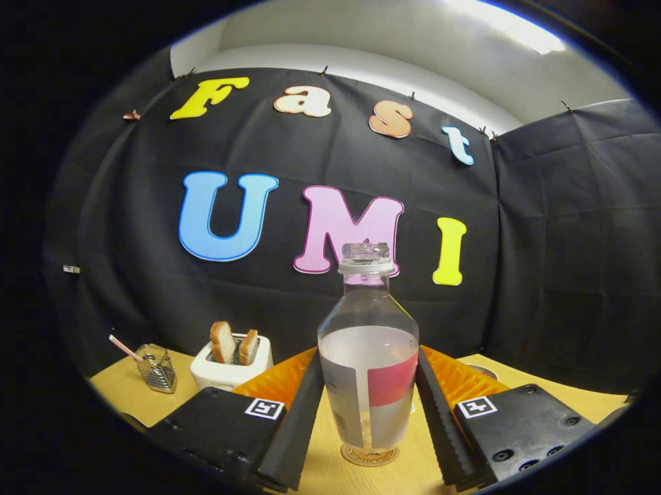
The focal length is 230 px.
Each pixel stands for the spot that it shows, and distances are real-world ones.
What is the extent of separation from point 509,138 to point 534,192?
0.511 m

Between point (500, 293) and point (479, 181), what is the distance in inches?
26.68

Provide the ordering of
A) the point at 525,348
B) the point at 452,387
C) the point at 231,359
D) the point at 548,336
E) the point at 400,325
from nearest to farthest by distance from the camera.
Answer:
the point at 452,387
the point at 400,325
the point at 231,359
the point at 548,336
the point at 525,348

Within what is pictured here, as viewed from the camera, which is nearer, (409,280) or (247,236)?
(247,236)

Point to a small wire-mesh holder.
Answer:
(158, 368)

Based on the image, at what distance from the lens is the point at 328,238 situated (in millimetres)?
669

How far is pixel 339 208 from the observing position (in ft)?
2.261

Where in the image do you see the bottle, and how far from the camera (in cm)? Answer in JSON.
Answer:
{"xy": [368, 371], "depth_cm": 9.9}

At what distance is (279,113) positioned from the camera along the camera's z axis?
680 mm

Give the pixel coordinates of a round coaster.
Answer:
[369, 458]

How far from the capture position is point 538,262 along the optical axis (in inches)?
27.98

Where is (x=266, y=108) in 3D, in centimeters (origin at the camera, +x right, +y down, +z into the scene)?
(-27.0, -58.7, 66.8)

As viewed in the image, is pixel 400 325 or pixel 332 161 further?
pixel 332 161

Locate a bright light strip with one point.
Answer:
(512,27)

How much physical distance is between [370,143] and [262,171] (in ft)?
1.362

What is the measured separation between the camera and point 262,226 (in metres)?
0.623

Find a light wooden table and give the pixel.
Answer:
[133,392]

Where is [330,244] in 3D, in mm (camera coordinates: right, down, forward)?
(-2, -11, 667)

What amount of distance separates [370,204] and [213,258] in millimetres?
523

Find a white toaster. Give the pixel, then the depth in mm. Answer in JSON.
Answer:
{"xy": [232, 369], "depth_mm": 269}

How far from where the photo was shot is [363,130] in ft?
2.504

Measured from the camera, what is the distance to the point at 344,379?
10.4cm

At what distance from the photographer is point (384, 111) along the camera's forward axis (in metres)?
0.814
